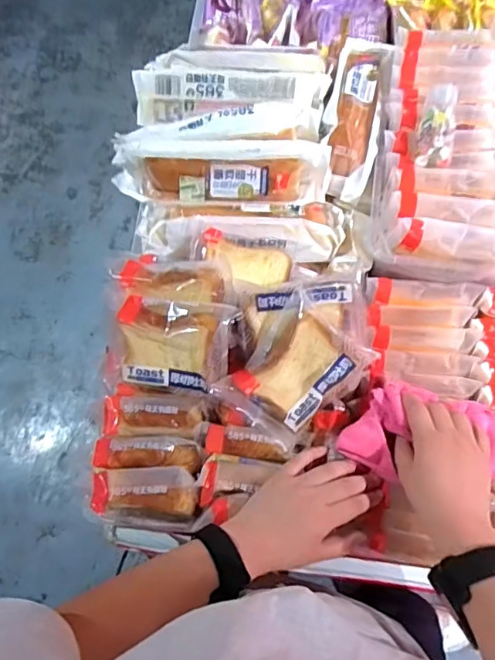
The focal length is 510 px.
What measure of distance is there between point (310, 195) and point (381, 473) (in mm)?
325

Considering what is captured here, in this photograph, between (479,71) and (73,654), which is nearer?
(73,654)

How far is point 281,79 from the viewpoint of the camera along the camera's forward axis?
0.631 meters

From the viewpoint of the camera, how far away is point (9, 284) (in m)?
1.475

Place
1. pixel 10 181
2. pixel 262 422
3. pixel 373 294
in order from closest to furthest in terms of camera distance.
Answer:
pixel 262 422, pixel 373 294, pixel 10 181

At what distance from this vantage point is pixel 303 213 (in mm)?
608

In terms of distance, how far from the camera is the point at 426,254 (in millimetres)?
549

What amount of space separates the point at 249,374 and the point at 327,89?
0.381 meters

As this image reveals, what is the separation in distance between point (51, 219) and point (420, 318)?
1316mm

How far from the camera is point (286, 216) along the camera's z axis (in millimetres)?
599

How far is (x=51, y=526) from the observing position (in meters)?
1.273

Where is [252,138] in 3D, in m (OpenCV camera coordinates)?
(0.005, -0.226, 0.610)

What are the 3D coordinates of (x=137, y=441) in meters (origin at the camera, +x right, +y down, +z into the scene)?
(-0.122, 0.123, 0.552)

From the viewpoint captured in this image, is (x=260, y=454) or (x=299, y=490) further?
(x=260, y=454)

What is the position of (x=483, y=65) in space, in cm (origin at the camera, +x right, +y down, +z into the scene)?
(27.3, -30.6, 61.0)

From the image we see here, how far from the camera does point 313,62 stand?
0.666 m

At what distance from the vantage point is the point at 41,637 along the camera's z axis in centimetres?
31.0

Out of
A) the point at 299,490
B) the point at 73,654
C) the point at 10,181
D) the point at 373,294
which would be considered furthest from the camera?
the point at 10,181

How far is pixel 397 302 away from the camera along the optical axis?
59.5 centimetres

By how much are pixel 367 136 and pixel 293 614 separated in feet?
1.674

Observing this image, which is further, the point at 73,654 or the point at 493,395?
the point at 493,395

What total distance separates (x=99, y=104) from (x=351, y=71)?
135.5cm

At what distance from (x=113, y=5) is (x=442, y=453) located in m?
2.046
